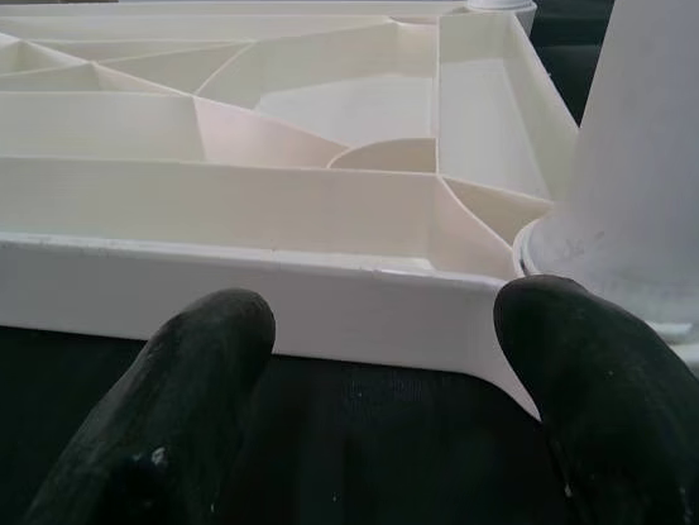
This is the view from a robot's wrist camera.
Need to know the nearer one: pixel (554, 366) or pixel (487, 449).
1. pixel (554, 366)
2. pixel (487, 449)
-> 1
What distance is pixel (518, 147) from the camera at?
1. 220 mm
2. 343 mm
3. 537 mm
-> 1
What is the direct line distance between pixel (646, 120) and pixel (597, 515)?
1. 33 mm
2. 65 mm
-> 2
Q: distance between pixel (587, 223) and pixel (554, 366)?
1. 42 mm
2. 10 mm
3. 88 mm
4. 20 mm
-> 1
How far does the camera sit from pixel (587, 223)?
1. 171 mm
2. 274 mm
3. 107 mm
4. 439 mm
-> 3
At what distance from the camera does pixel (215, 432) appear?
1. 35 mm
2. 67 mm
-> 2
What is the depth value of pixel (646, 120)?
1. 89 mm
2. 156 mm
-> 1
